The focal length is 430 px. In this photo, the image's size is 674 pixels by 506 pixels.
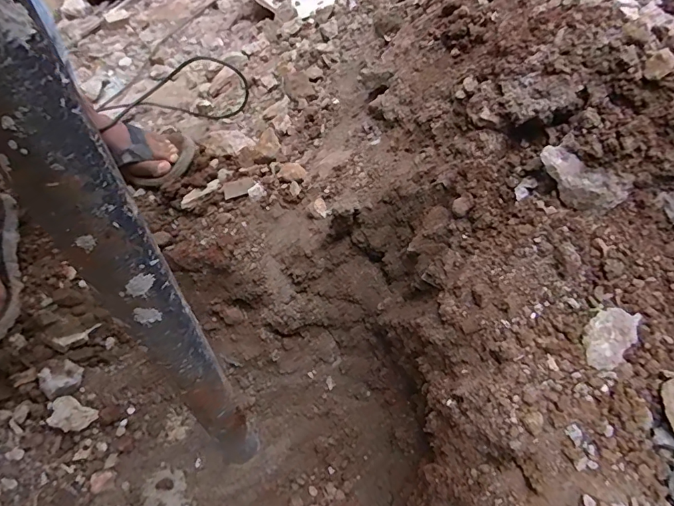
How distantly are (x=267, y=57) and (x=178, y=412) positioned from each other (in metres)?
0.779

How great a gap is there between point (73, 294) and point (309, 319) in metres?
0.350

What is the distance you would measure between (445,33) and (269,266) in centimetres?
40.6

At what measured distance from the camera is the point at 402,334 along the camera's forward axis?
1.779 feet

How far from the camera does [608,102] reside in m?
0.410

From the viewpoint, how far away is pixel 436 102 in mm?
537

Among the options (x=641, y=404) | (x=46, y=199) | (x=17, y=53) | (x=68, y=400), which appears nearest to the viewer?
(x=17, y=53)

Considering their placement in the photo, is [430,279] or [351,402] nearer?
[430,279]

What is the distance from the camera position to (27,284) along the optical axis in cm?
64.2

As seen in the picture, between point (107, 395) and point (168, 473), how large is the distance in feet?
0.462

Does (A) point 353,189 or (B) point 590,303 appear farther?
(A) point 353,189

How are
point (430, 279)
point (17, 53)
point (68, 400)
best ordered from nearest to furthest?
1. point (17, 53)
2. point (430, 279)
3. point (68, 400)

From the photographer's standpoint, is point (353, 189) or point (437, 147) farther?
point (353, 189)

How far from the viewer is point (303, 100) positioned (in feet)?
2.614

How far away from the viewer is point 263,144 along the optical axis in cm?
73.0

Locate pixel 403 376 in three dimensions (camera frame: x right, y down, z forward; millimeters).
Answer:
(88, 161, 564)

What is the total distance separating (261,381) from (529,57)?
565mm

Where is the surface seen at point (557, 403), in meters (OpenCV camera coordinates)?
(0.204, 0.138, 0.395)

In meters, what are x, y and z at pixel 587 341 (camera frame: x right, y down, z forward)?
(0.237, 0.083, 0.406)

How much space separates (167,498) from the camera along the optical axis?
0.582 m

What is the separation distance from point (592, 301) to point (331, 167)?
1.252ft

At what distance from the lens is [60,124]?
179 mm

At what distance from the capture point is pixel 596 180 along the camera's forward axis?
1.364ft
